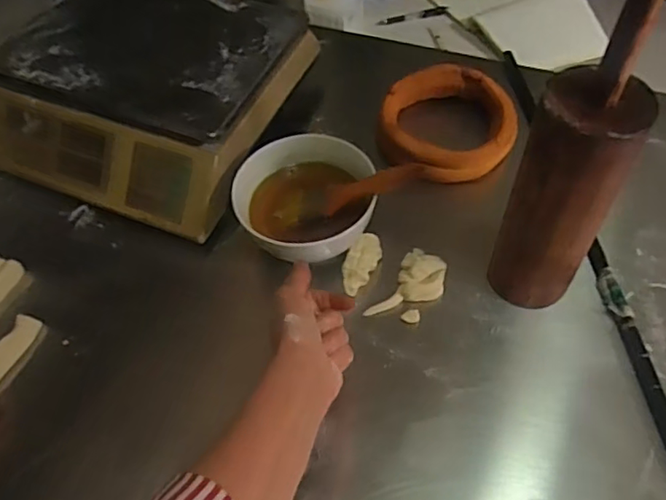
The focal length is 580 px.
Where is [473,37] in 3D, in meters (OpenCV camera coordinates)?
(0.283, -0.428, 1.171)

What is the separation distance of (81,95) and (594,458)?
2.135ft

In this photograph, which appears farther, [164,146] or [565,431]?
[164,146]

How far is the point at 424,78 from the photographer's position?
2.451ft

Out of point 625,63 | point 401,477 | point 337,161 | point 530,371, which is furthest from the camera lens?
point 337,161

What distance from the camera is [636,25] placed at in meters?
0.369

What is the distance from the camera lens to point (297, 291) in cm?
47.9

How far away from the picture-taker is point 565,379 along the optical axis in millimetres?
551

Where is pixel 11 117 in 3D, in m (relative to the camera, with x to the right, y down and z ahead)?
(-0.399, -0.164, 0.722)

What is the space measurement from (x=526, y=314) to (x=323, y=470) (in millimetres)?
256

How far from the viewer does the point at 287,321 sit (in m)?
0.441

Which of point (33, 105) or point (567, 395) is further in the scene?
point (33, 105)

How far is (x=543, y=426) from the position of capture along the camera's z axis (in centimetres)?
52.6

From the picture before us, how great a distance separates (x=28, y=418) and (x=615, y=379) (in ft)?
1.857

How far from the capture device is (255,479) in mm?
345

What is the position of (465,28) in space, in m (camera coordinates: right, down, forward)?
(0.271, -0.451, 1.186)

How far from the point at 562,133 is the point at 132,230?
48.3cm

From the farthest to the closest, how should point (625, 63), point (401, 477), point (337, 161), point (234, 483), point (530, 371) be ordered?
point (337, 161) > point (530, 371) > point (401, 477) > point (625, 63) > point (234, 483)

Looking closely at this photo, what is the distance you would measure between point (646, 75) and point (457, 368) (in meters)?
2.161

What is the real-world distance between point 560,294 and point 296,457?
1.112 ft

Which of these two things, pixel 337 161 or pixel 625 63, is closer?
pixel 625 63

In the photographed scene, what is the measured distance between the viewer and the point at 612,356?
55.7cm

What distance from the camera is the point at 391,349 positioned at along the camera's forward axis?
57.4 cm
